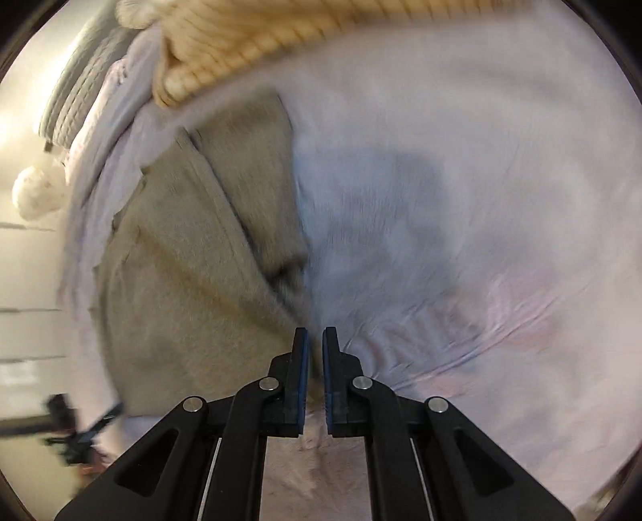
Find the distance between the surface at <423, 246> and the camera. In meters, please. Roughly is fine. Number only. 0.12
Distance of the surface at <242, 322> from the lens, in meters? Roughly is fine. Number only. 0.16
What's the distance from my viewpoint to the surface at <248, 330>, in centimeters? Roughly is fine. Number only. 16
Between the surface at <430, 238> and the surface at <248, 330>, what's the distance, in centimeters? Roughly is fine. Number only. 13
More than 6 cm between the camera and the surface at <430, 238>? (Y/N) Y
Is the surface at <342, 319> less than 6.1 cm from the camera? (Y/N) N
